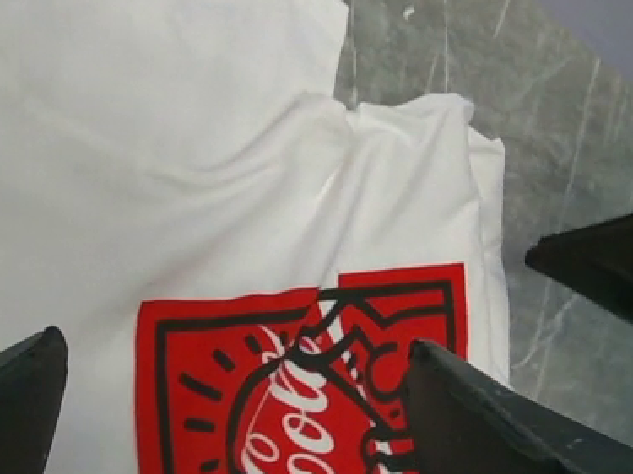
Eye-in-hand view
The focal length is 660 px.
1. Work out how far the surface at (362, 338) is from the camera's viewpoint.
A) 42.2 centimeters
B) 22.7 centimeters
A
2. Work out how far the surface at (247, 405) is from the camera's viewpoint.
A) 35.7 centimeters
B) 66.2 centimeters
A
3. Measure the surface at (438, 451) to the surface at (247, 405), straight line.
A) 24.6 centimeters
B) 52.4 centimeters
A
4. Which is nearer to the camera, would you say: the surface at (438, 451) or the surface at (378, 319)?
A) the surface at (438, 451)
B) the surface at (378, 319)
A
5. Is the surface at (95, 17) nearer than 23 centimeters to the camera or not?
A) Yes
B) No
B
